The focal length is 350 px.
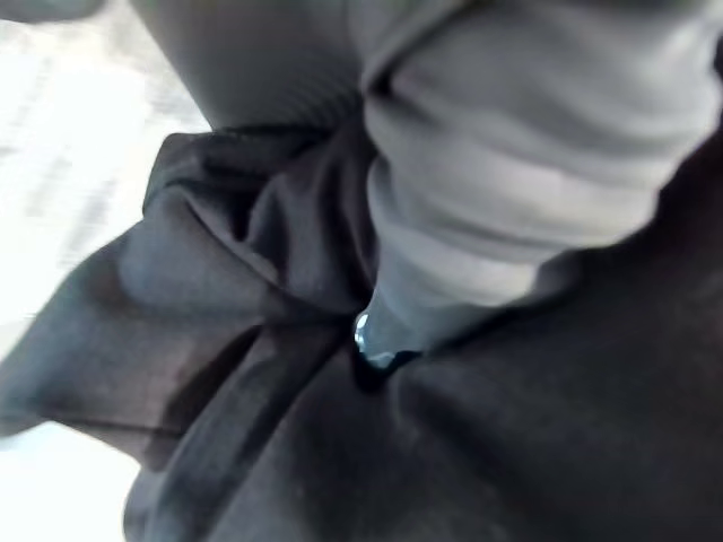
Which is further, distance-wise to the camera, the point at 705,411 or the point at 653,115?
the point at 705,411

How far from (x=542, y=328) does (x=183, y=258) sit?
9.0 centimetres

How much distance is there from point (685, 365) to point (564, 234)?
0.096ft

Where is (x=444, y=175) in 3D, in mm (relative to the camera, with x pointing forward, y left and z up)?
(46, -10, 15)

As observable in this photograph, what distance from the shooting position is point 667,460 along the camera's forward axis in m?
0.050

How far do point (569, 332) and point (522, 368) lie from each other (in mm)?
10

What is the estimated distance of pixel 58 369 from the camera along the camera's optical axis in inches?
3.92

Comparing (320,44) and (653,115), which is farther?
(320,44)

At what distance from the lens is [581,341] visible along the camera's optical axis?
62 millimetres

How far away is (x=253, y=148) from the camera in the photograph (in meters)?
0.105

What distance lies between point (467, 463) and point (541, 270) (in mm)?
36

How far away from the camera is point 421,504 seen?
0.062 metres

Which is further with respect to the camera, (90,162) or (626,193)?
(90,162)

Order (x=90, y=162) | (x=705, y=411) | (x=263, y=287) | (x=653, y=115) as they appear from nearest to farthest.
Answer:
(x=653, y=115), (x=705, y=411), (x=263, y=287), (x=90, y=162)

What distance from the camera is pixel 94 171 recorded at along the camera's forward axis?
400 millimetres

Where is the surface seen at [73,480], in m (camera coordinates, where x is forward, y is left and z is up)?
(0.195, 0.165, -0.105)

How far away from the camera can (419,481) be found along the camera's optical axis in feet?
0.211

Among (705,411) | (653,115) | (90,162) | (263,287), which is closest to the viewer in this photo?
(653,115)

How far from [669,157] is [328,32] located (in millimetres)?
76

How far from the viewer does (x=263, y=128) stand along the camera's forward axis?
10.7 centimetres

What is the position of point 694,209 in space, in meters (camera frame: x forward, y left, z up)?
(0.057, -0.052, 0.013)

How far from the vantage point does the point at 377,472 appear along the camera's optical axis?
0.226 feet
